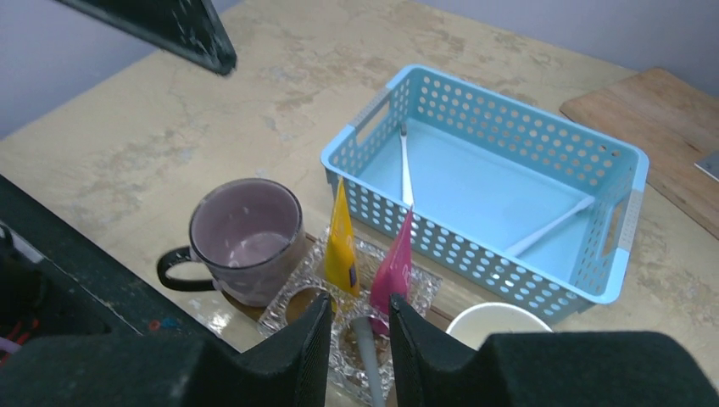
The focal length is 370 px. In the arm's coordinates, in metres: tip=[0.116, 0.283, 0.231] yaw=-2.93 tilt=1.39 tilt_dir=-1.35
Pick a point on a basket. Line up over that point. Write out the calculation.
Basket: at (508, 163)
Where the gripper would land: (362, 373)
Error right in the image ≈ 0.194 m
Error up in the image ≈ 0.285 m
Image right, in the arm's axes = (cos(yaw), sin(yaw)) = (cos(-2.93), sin(-2.93)) = (-0.978, -0.210)
Image up, in the arm's axes = (-sin(yaw), cos(yaw)) = (0.210, -0.978)
Move = error right × image right + error up × image up = 0.194 × (-0.978, -0.210) + 0.285 × (0.210, -0.978) = (-0.130, -0.319) m
New position = tip + move = (0.116, 0.283) + (-0.130, -0.319) = (-0.014, -0.036) m
Length of the move = √((-0.130)² + (-0.319)²) = 0.344 m
Already lined up (within 0.02 m)? 0.344 ≥ 0.02, so no
